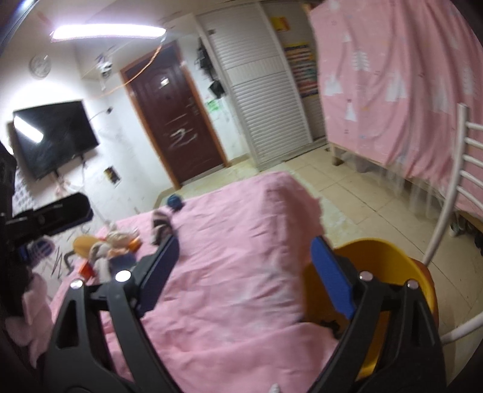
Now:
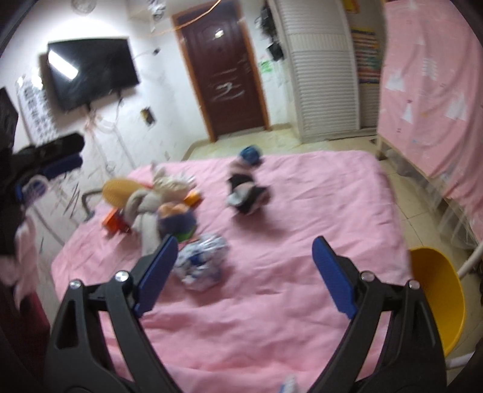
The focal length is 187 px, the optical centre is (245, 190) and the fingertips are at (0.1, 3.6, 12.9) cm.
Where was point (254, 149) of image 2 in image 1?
[176, 196]
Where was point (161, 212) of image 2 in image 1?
[109, 255]
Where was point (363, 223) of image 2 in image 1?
[242, 239]
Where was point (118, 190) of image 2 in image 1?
[82, 244]
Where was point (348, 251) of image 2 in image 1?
[224, 263]
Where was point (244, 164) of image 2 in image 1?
[164, 211]
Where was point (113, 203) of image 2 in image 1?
[83, 255]
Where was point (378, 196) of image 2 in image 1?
[259, 212]
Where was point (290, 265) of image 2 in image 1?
[181, 279]
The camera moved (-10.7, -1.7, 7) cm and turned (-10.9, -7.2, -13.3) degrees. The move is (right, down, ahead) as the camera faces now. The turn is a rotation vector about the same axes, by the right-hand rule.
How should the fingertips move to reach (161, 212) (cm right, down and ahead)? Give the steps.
Same point in image 1: (109, 255)
Lens distortion: too large to triangulate
Depth by eye ~ 19.7 cm
Right of the camera ~ -9.5 cm
Down from the camera ~ 2.5 cm
From the fingertips = (right, down, depth) - fingertips = (-9.5, 2.5, 19.7) - (0.1, 3.6, 12.9) = (-9.6, -1.1, 6.8) cm
Would closing now pinch that exact spot? no
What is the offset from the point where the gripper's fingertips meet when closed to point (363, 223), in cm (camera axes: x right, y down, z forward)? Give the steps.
Same point in image 1: (242, 239)
Lens distortion: too large to triangulate
Depth by eye ~ 16.3 cm
Right of the camera ~ 12.4 cm
Down from the camera ~ 3.5 cm
From the fingertips = (right, down, depth) - fingertips = (12.4, 3.5, 16.3) - (0.1, 3.6, 12.9) = (12.3, -0.1, 3.4) cm
Would closing now pinch that exact spot? no
